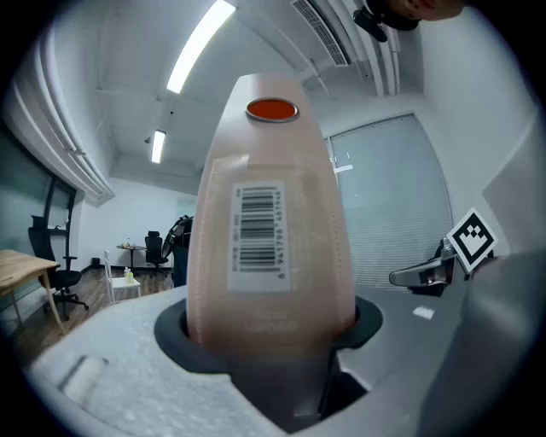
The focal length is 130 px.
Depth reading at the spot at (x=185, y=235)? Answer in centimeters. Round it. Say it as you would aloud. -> Two hundred two centimetres
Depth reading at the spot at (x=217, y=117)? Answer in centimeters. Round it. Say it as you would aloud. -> Two hundred thirteen centimetres
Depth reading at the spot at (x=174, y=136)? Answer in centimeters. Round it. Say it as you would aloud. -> Two hundred forty-five centimetres
